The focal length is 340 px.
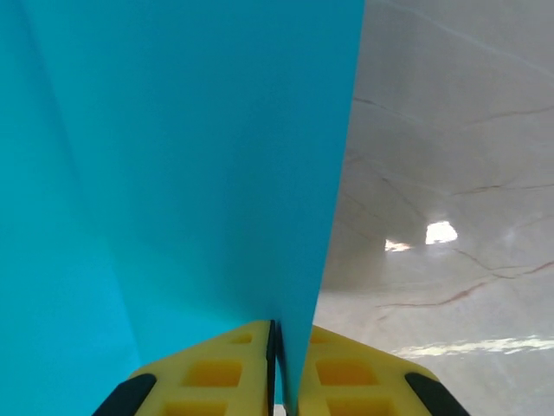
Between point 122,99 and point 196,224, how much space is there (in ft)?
0.123

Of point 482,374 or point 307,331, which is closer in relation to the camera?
point 307,331

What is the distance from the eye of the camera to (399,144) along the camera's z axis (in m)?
0.081

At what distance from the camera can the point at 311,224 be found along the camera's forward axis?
8.7 cm

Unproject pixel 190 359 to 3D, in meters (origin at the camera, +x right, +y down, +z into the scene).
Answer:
(-0.017, 0.031, 0.069)

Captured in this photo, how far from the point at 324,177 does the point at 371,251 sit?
0.088 feet

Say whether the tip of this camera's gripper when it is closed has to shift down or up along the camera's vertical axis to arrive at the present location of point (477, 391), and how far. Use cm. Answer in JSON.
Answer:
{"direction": "down", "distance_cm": 2.4}

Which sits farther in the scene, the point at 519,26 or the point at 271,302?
the point at 271,302

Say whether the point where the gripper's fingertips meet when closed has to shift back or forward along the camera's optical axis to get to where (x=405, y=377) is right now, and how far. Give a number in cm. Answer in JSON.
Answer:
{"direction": "back", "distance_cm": 3.2}

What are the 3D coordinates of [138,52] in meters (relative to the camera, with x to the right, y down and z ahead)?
(-0.032, -0.037, 0.081)

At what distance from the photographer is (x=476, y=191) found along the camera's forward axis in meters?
0.083

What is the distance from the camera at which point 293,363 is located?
0.221 feet

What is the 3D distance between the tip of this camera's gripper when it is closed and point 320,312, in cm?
2.0

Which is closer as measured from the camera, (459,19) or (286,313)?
(459,19)

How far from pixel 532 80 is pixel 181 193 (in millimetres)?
86

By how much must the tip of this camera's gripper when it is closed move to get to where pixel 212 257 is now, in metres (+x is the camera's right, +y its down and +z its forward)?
(-0.019, -0.021, 0.004)

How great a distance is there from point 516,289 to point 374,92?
66 mm

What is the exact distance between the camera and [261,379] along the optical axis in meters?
0.062

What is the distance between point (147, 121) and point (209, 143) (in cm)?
1.7

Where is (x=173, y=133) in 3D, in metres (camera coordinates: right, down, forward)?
(-0.025, -0.019, 0.087)

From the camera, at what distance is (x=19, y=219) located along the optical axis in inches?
4.32

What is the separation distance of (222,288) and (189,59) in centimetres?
6.2

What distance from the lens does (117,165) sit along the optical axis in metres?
0.094

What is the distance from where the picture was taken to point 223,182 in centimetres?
8.9

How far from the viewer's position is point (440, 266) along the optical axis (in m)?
0.093
